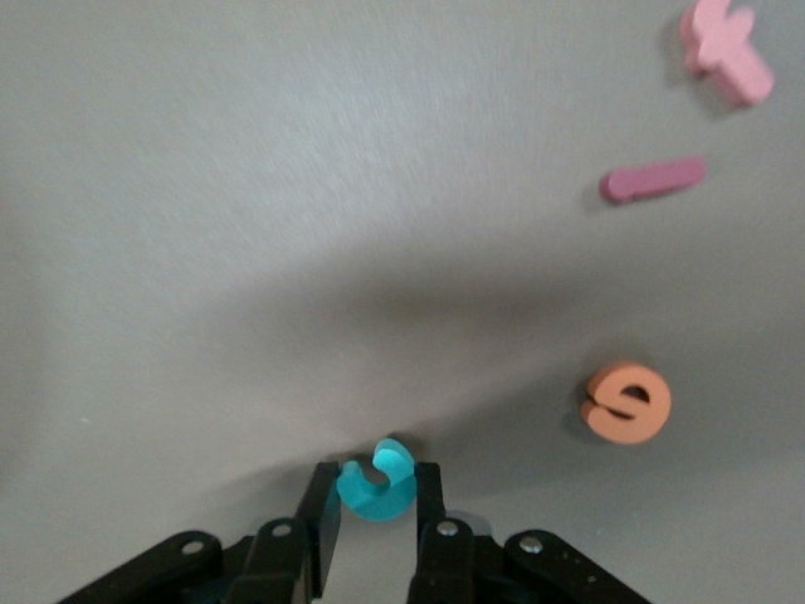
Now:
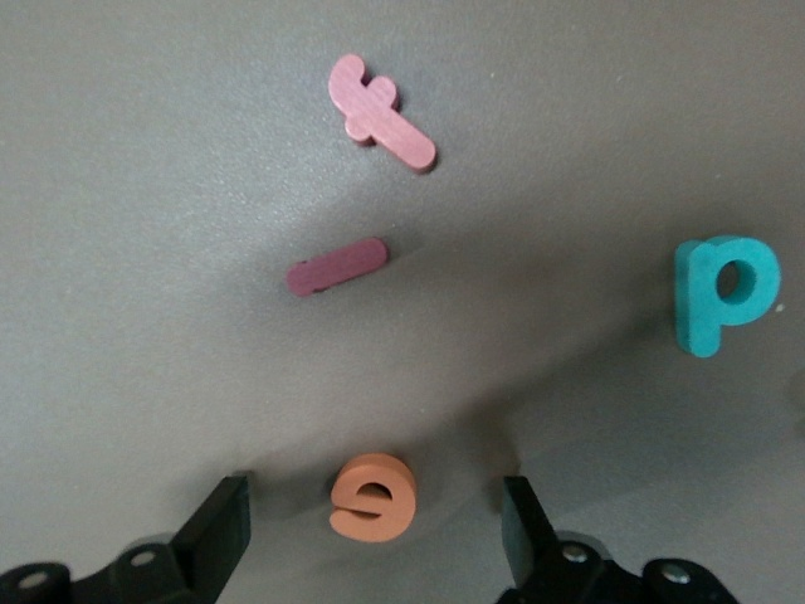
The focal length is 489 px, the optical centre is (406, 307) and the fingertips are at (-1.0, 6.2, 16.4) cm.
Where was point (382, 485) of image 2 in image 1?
[643, 389]
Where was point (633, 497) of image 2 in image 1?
out of view
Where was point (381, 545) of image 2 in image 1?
[629, 447]
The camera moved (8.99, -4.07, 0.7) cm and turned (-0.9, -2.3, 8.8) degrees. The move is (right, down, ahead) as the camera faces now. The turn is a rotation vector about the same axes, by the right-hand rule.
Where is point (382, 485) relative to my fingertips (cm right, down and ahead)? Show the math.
Match in image 1: (643, 389)
Lens distortion: small
Corrected for the turn = (643, 389) rotated by (0.9, 2.3, -8.8) degrees = (677, 343)
Parallax in x = 677 − 382 = 295 px
Pixels from centre = 677 − 406 = 271 px
Depth = (focal length × move right − pixels from centre × move ahead) / parallax = (489 × 8.99 − 271 × 0.7) / 295 = (4396.11 − 189.7) / 295 = 4206.41 / 295 = 14.3 cm
Right of the camera = (x − centre x) × depth / focal length = (382 − 406) × 14.3 / 489 = -0.7 cm
Down from the camera = (y − centre y) × depth / focal length = (485 − 307) × 14.3 / 489 = 5.2 cm
Offset = (right, down, depth) − fingertips = (-0.7, 5.2, 14.3) − (-1.0, 6.2, 16.4) = (0.3, -1.0, -2.1) cm
Between the fingers? maybe
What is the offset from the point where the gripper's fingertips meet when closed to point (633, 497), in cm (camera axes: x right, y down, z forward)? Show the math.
Match in image 1: out of view, so can't triangulate
Depth by eye ≈ 14.8 cm
Right of the camera = (x − centre x) × depth / focal length = (633 − 406) × 14.8 / 489 = 6.9 cm
Down from the camera = (y − centre y) × depth / focal length = (497 − 307) × 14.8 / 489 = 5.8 cm
Offset = (right, down, depth) − fingertips = (6.9, 5.8, 14.8) − (-1.0, 6.2, 16.4) = (7.9, -0.4, -1.6) cm
Between the fingers? no
